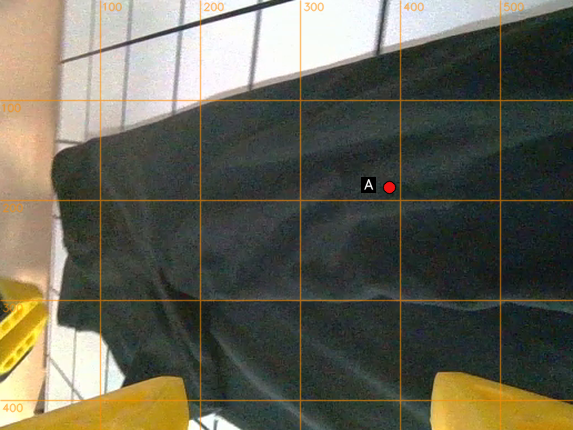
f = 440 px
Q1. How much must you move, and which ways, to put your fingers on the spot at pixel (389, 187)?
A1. right: 3.9 centimeters / up: 0.2 centimeters / forward: 12.3 centimeters

